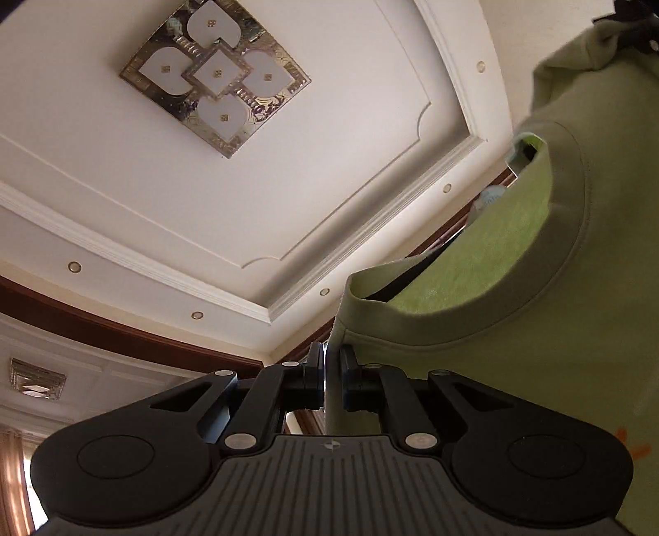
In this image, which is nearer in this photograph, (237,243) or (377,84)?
(377,84)

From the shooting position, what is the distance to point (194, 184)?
1.968 meters

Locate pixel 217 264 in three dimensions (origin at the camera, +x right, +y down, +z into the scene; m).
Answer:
(-1.001, -0.083, 2.609)

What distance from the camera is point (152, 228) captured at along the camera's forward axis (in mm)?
2054

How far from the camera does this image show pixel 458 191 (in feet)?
8.901

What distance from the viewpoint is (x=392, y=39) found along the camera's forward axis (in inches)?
65.01

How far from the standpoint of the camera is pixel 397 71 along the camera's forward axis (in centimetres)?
186.0

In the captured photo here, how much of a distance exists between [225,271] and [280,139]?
1318mm

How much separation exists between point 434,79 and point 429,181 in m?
0.905

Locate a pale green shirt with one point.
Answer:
(555, 331)

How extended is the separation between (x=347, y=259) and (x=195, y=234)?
4.519ft

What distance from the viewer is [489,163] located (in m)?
2.589

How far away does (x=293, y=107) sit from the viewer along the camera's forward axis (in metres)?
1.852

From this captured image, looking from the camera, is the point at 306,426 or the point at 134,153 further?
the point at 306,426

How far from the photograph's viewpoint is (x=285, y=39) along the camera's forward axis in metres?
1.469

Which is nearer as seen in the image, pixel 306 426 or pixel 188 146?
pixel 188 146

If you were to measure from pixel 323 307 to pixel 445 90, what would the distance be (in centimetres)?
247.3

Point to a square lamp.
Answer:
(216, 74)

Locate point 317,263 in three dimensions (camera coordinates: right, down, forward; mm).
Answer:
(-128, -100, 3019)
